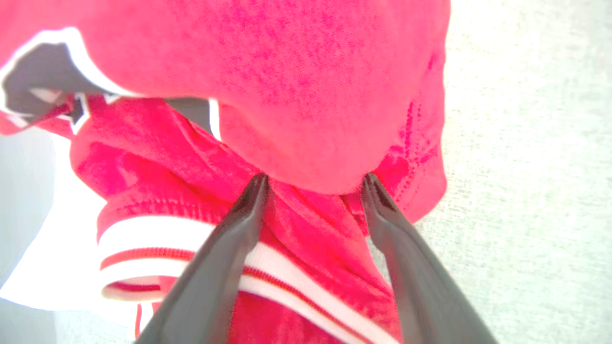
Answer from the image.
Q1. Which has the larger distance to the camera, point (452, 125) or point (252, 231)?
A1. point (452, 125)

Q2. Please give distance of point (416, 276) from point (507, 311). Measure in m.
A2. 0.099

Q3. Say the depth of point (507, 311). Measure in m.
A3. 0.111

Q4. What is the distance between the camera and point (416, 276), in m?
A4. 0.061

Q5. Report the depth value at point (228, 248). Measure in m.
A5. 0.068

